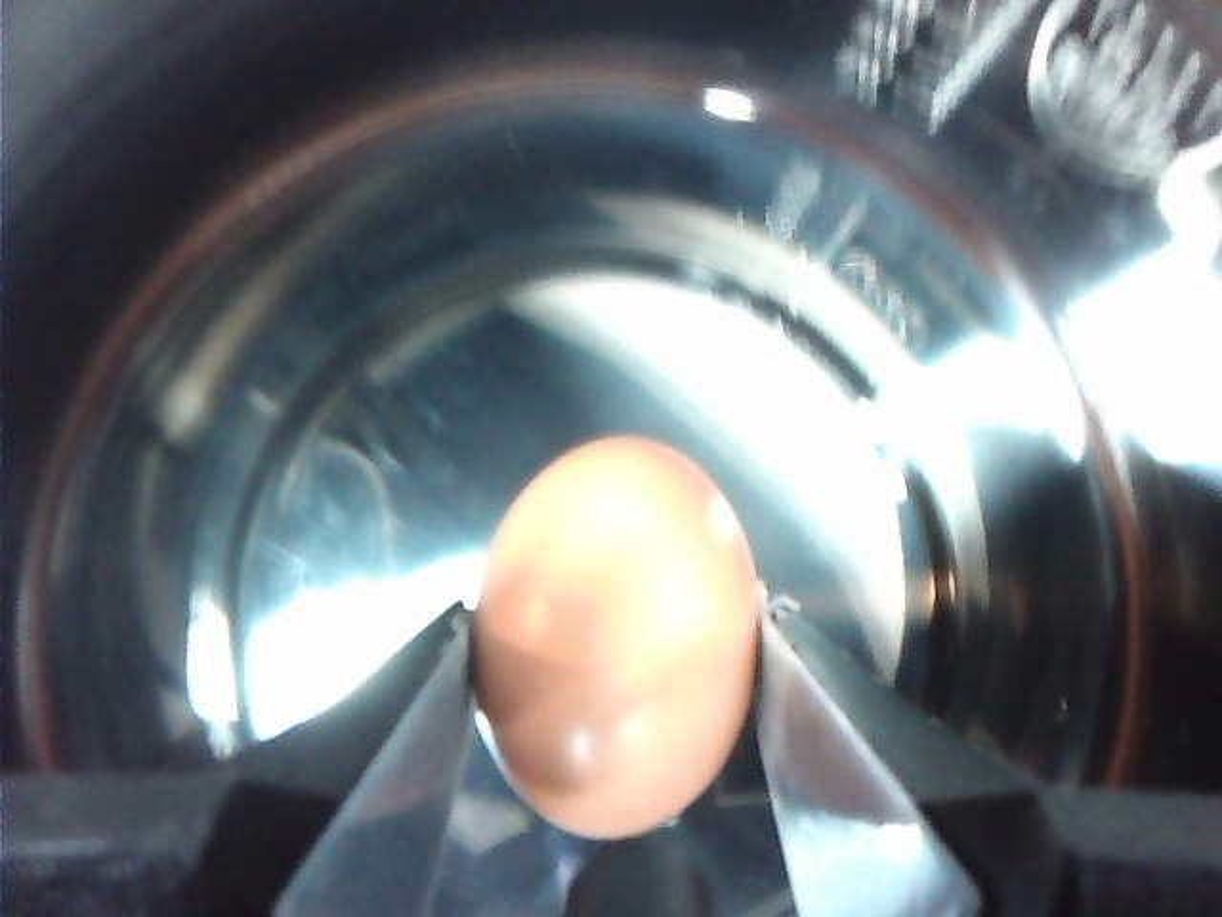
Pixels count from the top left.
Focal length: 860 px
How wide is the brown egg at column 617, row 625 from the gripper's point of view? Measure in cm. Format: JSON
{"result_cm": 3.9}
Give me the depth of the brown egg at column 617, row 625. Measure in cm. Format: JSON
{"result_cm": 10.9}
